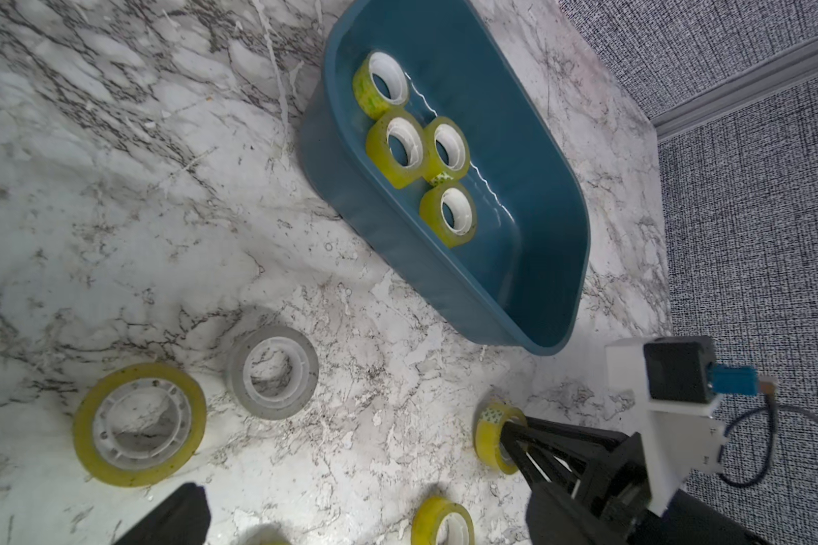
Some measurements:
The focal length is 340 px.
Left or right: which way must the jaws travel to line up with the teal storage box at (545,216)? Right
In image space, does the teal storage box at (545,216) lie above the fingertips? Yes
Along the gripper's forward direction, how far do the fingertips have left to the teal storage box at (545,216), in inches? Around 9 in
